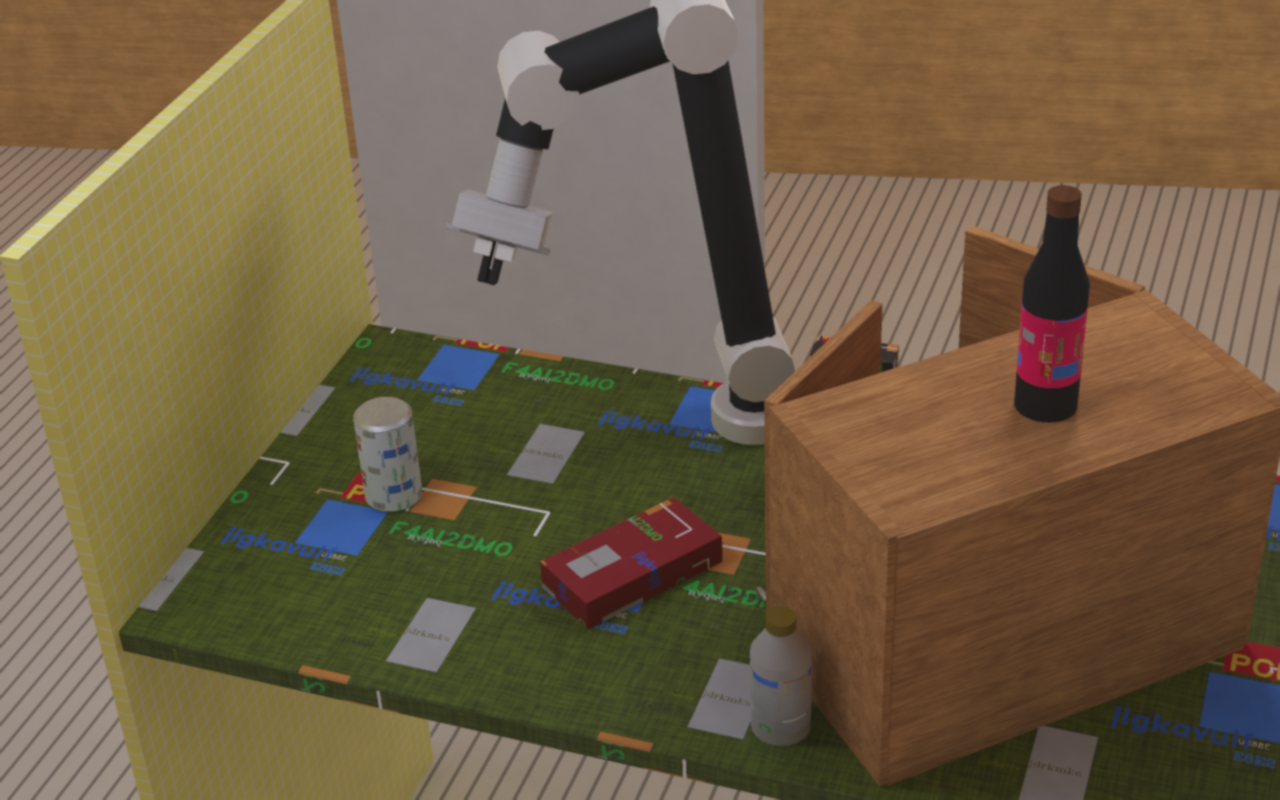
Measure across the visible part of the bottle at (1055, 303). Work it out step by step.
Physical span ≈ 5.8 cm
Endpoints: (1022, 301), (1087, 306)
Apparent span = sqrt((1087 - 1022)^2 + (306 - 301)^2) = 65 px
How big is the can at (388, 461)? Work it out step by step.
Physical span ≈ 13.4 cm
Endpoints: (380, 397), (395, 511)
Apparent span = sqrt((395 - 380)^2 + (511 - 397)^2) = 115 px
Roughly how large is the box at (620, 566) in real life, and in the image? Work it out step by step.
Physical span ≈ 18.8 cm
Endpoints: (556, 599), (706, 524)
Apparent span = sqrt((706 - 556)^2 + (599 - 524)^2) = 168 px
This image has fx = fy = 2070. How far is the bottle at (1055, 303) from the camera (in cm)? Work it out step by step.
Distance = focal length * physical span / apparent span = 2070 * 5.8 / 65 = 184.7 cm
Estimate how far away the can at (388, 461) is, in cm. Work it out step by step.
Distance = focal length * physical span / apparent span = 2070 * 13.4 / 115 = 241.2 cm
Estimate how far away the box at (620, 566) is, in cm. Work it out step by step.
Distance = focal length * physical span / apparent span = 2070 * 18.8 / 168 = 231.6 cm
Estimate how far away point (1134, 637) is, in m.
2.047
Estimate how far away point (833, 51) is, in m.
4.440
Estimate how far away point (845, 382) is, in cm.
211.5
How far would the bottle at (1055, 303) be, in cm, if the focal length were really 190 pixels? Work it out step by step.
Distance = focal length * physical span / apparent span = 190 * 5.8 / 65 = 17.0 cm
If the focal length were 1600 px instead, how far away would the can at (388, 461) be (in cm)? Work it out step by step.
Distance = focal length * physical span / apparent span = 1600 * 13.4 / 115 = 186.4 cm
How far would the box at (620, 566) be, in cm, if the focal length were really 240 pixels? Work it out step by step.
Distance = focal length * physical span / apparent span = 240 * 18.8 / 168 = 26.9 cm
